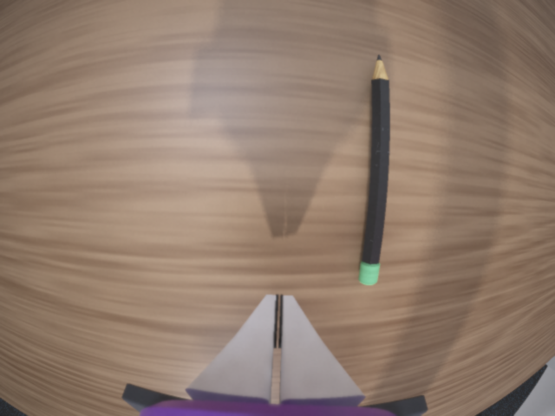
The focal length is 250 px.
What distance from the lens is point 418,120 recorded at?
4.31 inches

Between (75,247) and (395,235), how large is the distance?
167 millimetres

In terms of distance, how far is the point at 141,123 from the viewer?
0.320ft

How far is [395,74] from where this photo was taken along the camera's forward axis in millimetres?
104

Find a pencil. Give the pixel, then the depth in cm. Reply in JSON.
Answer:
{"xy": [377, 175], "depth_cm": 10.3}

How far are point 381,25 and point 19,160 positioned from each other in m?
0.215

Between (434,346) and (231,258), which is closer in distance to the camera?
(231,258)

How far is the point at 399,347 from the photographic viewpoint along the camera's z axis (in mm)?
133

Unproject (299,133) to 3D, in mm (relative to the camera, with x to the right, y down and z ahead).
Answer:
(10, -32, 105)

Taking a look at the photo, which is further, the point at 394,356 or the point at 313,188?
the point at 394,356

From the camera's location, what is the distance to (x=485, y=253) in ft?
0.423

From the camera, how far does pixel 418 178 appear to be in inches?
4.50

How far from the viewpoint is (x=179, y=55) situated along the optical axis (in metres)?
0.094

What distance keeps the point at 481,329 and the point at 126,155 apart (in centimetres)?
27.1

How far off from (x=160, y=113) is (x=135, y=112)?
13mm

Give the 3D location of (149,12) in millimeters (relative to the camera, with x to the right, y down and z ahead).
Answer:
(-63, -97, 87)

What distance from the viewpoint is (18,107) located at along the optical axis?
0.278 ft
